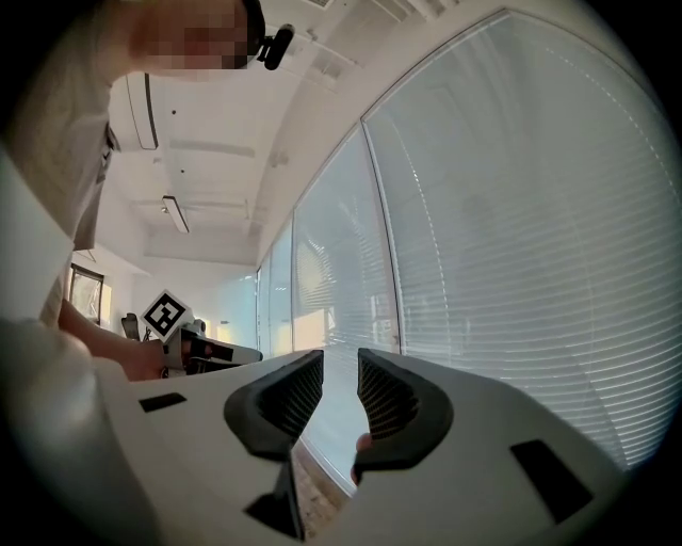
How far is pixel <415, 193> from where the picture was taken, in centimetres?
51.3 centimetres.

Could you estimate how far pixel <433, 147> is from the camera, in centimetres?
44.1 centimetres.

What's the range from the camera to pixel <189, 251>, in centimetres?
322.7 centimetres.

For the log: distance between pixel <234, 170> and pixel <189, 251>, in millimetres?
2657 millimetres.

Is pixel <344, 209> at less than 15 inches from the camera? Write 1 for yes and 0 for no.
0

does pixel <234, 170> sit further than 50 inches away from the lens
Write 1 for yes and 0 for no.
1

